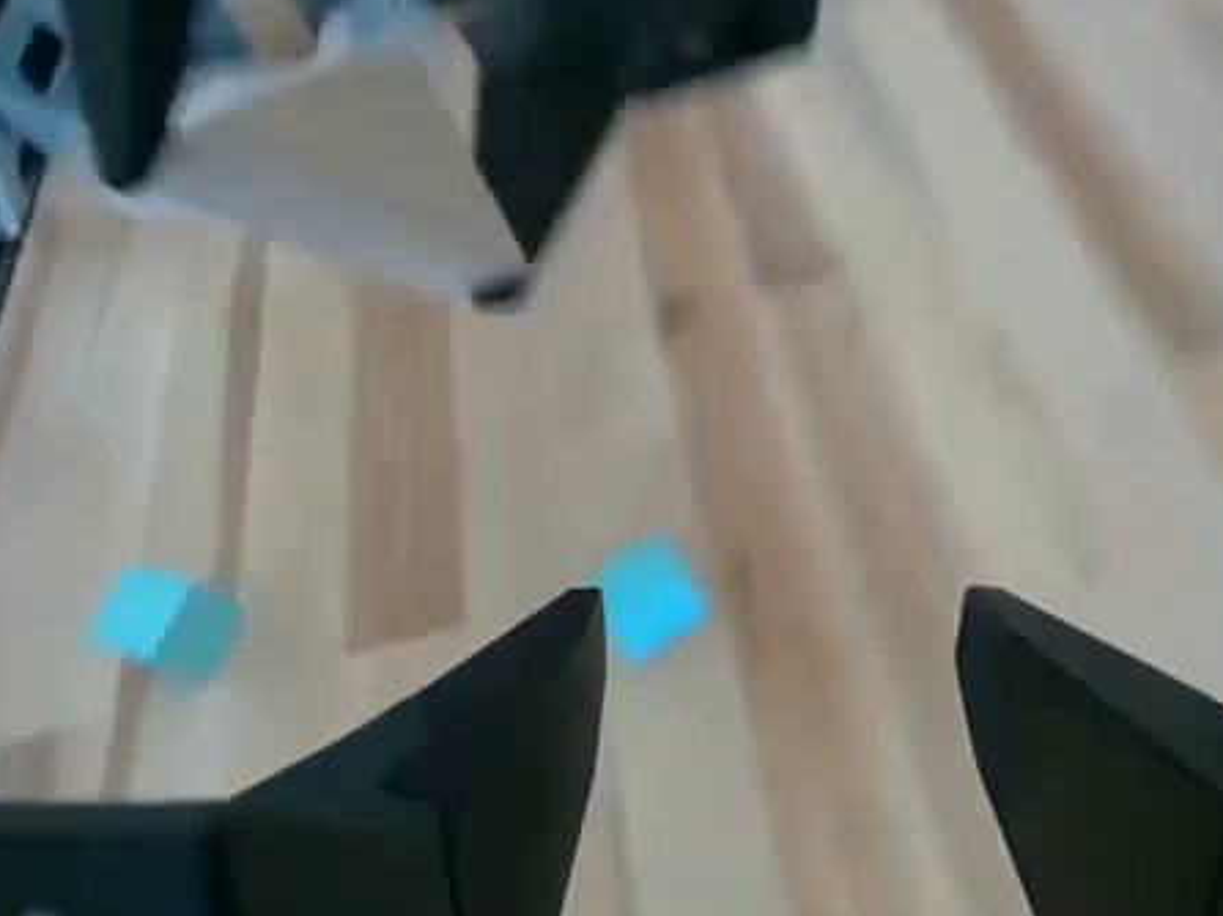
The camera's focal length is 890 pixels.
**Does the light teal block seen at (171, 621) fit in 20mm of space side to side? Return a boolean.**
false

